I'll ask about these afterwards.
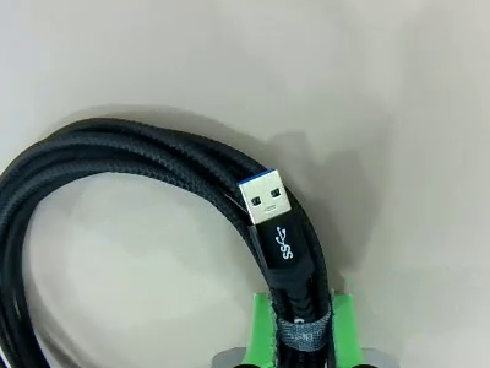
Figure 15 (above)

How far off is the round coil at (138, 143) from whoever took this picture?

13.5 cm

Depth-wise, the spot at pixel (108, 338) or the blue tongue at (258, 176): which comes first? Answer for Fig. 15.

the blue tongue at (258, 176)

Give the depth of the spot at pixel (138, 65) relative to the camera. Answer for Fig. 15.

13.5 cm

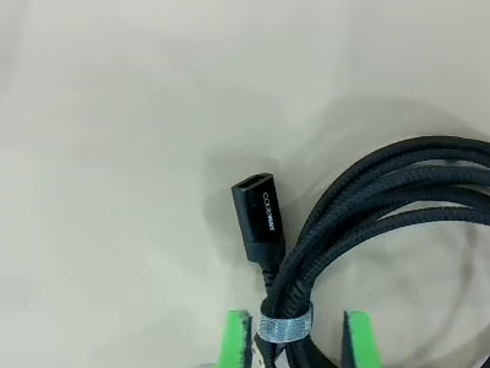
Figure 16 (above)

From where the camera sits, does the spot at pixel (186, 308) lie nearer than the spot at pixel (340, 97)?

no

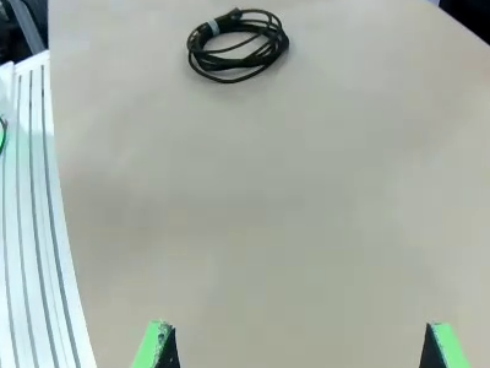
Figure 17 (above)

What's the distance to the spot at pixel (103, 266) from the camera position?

40.1 cm

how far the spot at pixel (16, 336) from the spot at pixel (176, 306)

31.3 cm

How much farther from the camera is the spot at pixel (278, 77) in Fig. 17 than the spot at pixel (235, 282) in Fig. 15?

38.8 cm

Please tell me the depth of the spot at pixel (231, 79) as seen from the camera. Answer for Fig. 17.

55.3 cm

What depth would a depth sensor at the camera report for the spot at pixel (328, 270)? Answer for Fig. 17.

36.7 cm

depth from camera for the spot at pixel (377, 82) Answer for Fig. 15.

12.5 cm

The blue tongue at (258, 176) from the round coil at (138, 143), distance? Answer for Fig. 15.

3.9 cm

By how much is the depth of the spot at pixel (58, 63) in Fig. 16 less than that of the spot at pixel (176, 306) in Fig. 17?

19.7 cm

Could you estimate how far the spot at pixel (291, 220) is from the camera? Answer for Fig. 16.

17.0 cm

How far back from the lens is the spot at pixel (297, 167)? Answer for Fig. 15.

13.8 cm

